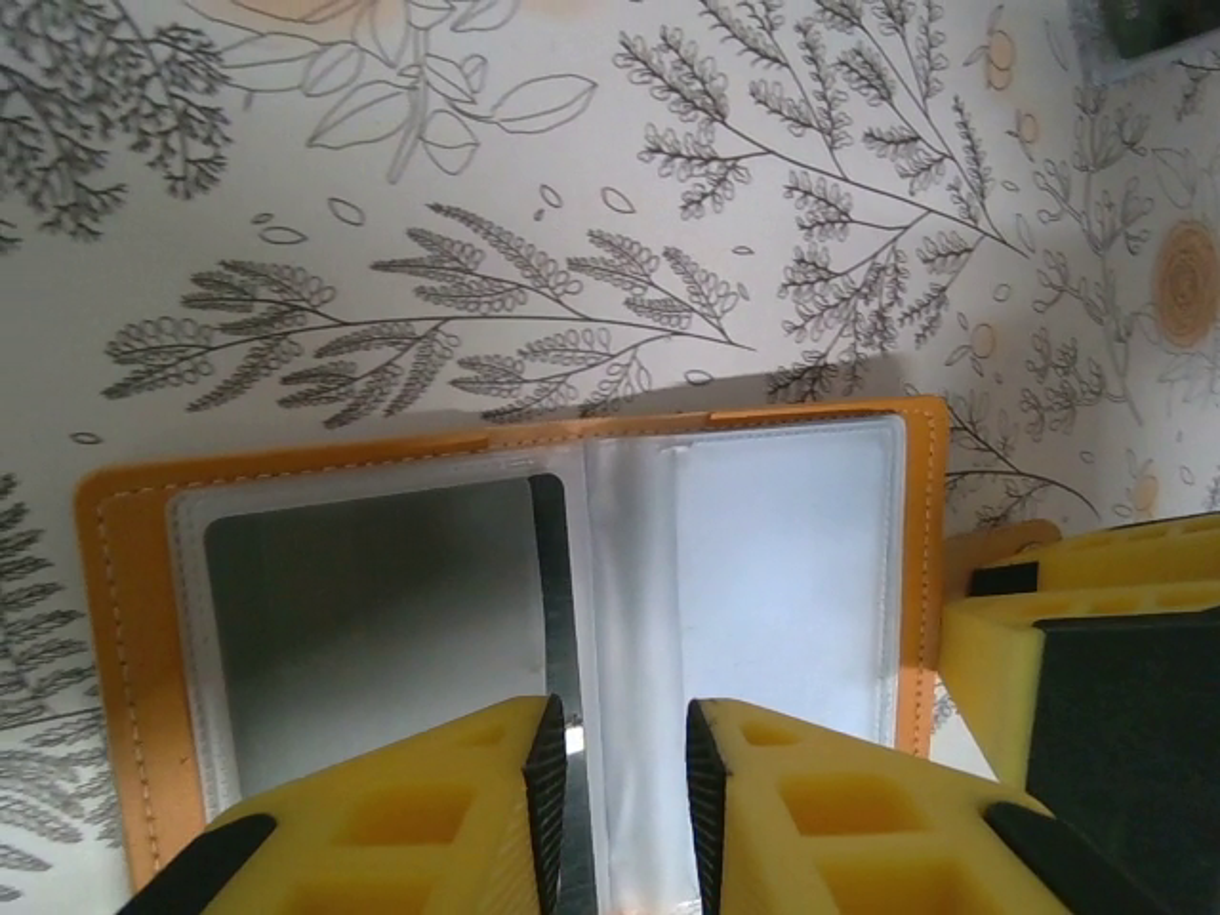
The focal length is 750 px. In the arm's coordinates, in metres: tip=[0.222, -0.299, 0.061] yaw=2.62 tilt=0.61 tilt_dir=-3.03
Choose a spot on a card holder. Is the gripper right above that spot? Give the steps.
Card holder: at (124, 610)
Going straight down, the gripper lands at: (517, 640)
Error right in the picture ≈ -0.057 m
Error up in the picture ≈ 0.013 m
Picture right, in the arm's axes = (cos(yaw), sin(yaw)) = (cos(2.62), sin(2.62)) = (-0.867, 0.498)
Picture up, in the arm's axes = (-sin(yaw), cos(yaw)) = (-0.498, -0.867)
Move = error right · picture right + error up · picture up = -0.057 · (-0.867, 0.498) + 0.013 · (-0.498, -0.867) = (0.043, -0.040) m
Goal = tip + move = (0.222, -0.299) + (0.043, -0.040) = (0.265, -0.339) m
Distance to move = √(0.043² + (-0.040)²) = 0.059 m
Lined up (within 0.02 m)? 0.059 ≥ 0.02, so no
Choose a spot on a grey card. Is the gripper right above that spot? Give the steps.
Grey card: at (363, 610)
Going straight down, the gripper lands at: (517, 640)
Error right in the picture ≈ -0.025 m
Error up in the picture ≈ 0.009 m
Picture right, in the arm's axes = (cos(yaw), sin(yaw)) = (cos(2.62), sin(2.62)) = (-0.867, 0.498)
Picture up, in the arm's axes = (-sin(yaw), cos(yaw)) = (-0.498, -0.867)
Move = error right · picture right + error up · picture up = -0.025 · (-0.867, 0.498) + 0.009 · (-0.498, -0.867) = (0.017, -0.020) m
Goal = tip + move = (0.222, -0.299) + (0.017, -0.020) = (0.239, -0.319) m
Distance to move = √(0.017² + (-0.020)²) = 0.026 m
Lined up (within 0.02 m)? 0.026 ≥ 0.02, so no
